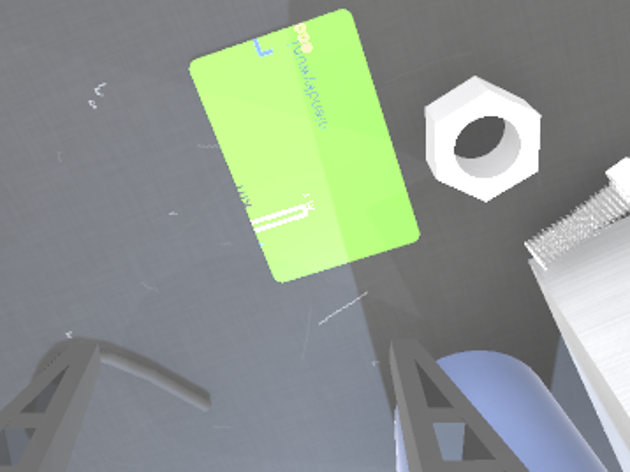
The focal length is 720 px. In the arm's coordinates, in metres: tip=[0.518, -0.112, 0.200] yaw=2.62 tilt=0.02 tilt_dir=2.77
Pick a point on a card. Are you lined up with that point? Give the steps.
Card: at (307, 145)
Where the gripper would land: (258, 140)
Offset right in the image ~ 0.016 m
Offset up in the image ~ -0.002 m
Image right, in the arm's axes = (cos(yaw), sin(yaw)) = (cos(2.62), sin(2.62)) = (-0.867, 0.498)
Image up, in the arm's axes = (-sin(yaw), cos(yaw)) = (-0.498, -0.867)
Move = offset right * image right + offset up * image up = 0.016 * (-0.867, 0.498) + (-0.002) * (-0.498, -0.867) = (-0.013, 0.010) m
New position = tip + move = (0.518, -0.112) + (-0.013, 0.010) = (0.505, -0.102) m
Length of the move = sqrt((-0.013)**2 + 0.010**2) = 0.016 m
Lined up (within 0.02 m)? 0.016 < 0.02, so yes
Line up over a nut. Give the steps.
Nut: at (493, 164)
Where the gripper would land: (258, 140)
Offset right in the image ~ 0.077 m
Offset up in the image ~ -0.007 m
Image right, in the arm's axes = (cos(yaw), sin(yaw)) = (cos(2.62), sin(2.62)) = (-0.867, 0.498)
Image up, in the arm's axes = (-sin(yaw), cos(yaw)) = (-0.498, -0.867)
Move = offset right * image right + offset up * image up = 0.077 * (-0.867, 0.498) + (-0.007) * (-0.498, -0.867) = (-0.063, 0.044) m
New position = tip + move = (0.518, -0.112) + (-0.063, 0.044) = (0.455, -0.068) m
Length of the move = sqrt((-0.063)**2 + 0.044**2) = 0.077 m
Already lined up (within 0.02 m)? 0.077 >= 0.02, so no
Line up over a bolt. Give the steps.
Bolt: at (606, 203)
Where the gripper would land: (258, 140)
Offset right in the image ~ 0.113 m
Offset up in the image ~ -0.020 m
Image right, in the arm's axes = (cos(yaw), sin(yaw)) = (cos(2.62), sin(2.62)) = (-0.867, 0.498)
Image up, in the arm's axes = (-sin(yaw), cos(yaw)) = (-0.498, -0.867)
Move = offset right * image right + offset up * image up = 0.113 * (-0.867, 0.498) + (-0.020) * (-0.498, -0.867) = (-0.088, 0.074) m
New position = tip + move = (0.518, -0.112) + (-0.088, 0.074) = (0.430, -0.038) m
Length of the move = sqrt((-0.088)**2 + 0.074**2) = 0.115 m
Already lined up (within 0.02 m)? 0.115 >= 0.02, so no
